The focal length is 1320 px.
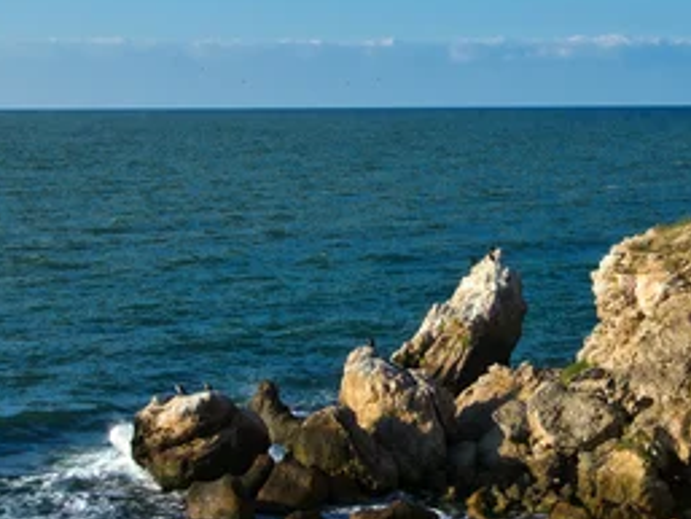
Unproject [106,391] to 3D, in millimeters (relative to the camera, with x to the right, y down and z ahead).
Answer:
(-6211, 3456, 35294)

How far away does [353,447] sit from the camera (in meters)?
26.9

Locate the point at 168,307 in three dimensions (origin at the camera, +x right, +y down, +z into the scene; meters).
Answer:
(-5.85, 1.62, 44.67)

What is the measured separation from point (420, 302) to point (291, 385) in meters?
10.8

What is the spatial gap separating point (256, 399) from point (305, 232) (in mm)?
32156

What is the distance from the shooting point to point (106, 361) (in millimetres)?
38185

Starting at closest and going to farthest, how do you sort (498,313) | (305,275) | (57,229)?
(498,313), (305,275), (57,229)

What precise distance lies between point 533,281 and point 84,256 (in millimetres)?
19138

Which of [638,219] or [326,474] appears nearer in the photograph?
[326,474]

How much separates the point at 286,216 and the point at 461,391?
38103mm

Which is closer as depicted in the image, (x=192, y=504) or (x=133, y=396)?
(x=192, y=504)

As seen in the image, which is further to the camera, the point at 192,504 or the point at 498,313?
the point at 498,313

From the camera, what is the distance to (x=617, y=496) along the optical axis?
2405 centimetres

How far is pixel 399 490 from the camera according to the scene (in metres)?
27.0

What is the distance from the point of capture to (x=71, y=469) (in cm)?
2927

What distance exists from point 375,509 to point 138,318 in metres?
19.9

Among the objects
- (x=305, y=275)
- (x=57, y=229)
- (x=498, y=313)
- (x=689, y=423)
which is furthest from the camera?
(x=57, y=229)

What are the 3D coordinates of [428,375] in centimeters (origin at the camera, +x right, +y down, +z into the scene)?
(203, 281, 3185)

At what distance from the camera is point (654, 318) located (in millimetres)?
27636

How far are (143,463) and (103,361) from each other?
31.9ft

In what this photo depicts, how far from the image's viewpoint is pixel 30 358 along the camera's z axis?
3848 cm

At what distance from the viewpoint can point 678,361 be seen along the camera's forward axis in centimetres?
2572

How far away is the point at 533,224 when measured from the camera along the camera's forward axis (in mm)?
64826
